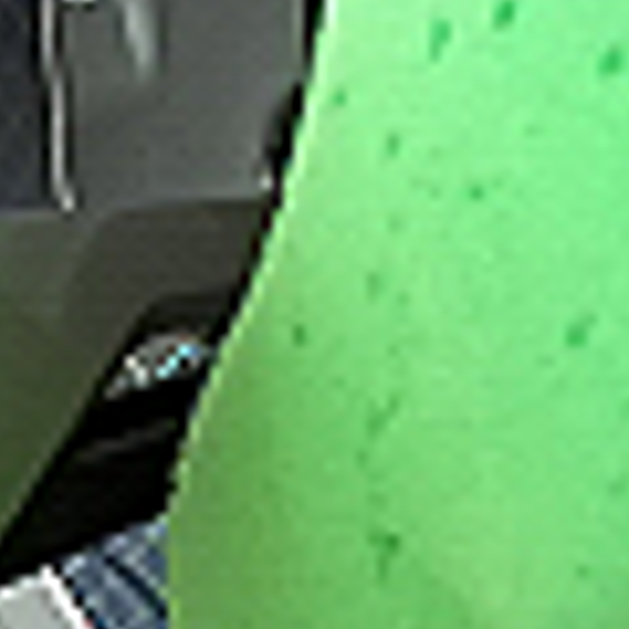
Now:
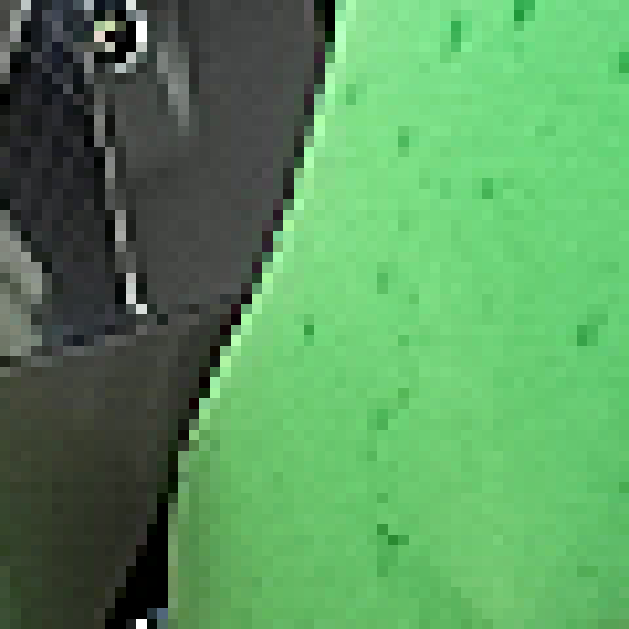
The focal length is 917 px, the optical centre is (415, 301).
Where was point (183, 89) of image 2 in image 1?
[144, 26]
